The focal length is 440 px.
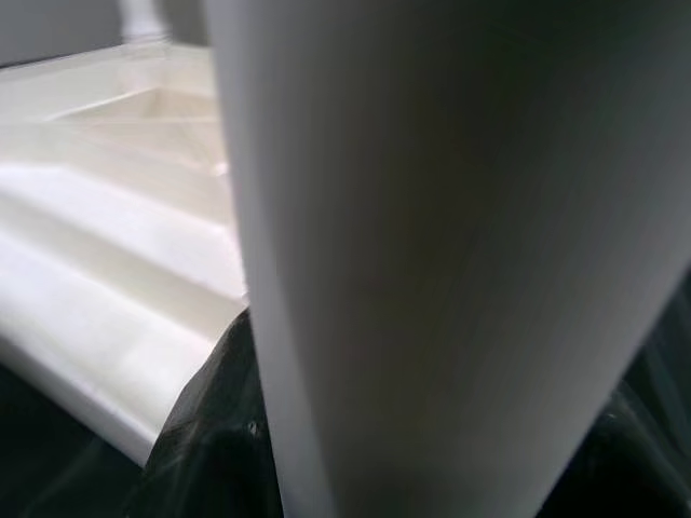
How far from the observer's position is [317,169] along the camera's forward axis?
5.0 centimetres

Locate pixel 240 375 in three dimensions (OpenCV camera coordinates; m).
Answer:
(-0.015, 0.018, 0.064)

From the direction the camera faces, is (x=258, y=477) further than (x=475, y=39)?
Yes

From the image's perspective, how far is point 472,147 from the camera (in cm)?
4.5

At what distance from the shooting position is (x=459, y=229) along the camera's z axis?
0.049 m

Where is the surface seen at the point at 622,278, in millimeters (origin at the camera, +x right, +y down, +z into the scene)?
(35, 3, 54)

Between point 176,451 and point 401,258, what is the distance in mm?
39

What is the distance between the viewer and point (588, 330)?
5.7cm

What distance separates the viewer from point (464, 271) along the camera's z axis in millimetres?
51

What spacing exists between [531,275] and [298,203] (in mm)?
29

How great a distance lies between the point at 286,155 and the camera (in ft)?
0.163

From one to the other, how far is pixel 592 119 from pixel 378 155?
0.072ft

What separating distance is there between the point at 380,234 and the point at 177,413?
1.53 inches

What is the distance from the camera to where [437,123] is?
0.044 metres

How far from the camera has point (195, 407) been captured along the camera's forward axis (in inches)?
2.38

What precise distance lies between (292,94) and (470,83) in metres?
0.018

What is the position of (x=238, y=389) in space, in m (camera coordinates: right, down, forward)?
(-0.015, 0.019, 0.062)

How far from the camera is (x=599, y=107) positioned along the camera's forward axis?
0.142 ft
